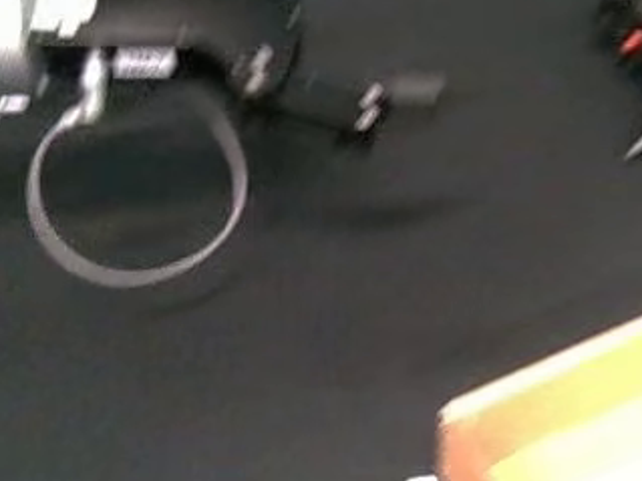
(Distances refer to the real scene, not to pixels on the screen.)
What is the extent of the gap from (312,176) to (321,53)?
132mm

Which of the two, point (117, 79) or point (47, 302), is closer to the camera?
point (117, 79)

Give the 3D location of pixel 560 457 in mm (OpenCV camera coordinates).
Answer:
(88, 80, 282)

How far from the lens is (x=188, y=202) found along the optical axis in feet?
1.336

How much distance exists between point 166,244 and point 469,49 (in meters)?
0.250

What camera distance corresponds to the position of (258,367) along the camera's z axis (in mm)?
326

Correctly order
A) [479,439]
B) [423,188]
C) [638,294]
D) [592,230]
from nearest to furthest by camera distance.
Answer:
[479,439] → [638,294] → [592,230] → [423,188]

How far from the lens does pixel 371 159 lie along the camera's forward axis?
1.407 ft

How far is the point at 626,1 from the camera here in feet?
1.550

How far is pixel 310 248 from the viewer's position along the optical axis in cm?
37.8

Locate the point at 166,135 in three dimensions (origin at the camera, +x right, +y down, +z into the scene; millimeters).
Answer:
(-85, -58, 453)

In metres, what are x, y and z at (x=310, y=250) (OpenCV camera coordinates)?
(-0.004, 0.005, 0.377)

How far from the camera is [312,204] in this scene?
40.3cm

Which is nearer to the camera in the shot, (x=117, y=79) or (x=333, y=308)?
(x=117, y=79)

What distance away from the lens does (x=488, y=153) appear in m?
0.429

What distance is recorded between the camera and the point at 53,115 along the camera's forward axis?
472mm

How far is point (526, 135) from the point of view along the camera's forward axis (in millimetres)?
439

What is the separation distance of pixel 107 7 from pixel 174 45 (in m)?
0.028

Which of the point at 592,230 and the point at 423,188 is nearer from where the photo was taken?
the point at 592,230

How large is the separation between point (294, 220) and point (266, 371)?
94mm

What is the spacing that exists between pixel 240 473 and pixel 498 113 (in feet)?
0.876

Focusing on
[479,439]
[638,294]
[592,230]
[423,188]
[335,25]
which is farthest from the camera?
[335,25]

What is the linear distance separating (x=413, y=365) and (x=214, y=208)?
5.45 inches
